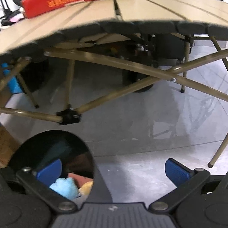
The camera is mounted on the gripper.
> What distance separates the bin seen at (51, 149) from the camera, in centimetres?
37.7
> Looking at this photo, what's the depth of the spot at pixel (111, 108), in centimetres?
76.4
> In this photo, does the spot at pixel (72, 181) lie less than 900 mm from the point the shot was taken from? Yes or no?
yes
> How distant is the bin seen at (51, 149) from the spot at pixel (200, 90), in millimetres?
362
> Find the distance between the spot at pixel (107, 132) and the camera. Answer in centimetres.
66.6
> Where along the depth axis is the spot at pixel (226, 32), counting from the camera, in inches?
4.0
